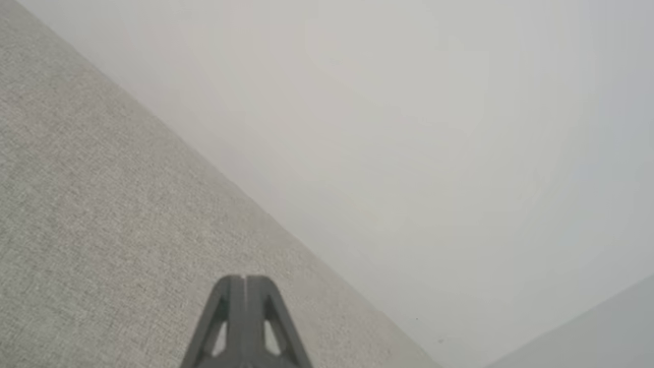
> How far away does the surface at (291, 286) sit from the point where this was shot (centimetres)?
37.8
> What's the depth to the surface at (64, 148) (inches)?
11.1
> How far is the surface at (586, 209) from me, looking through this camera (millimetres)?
742
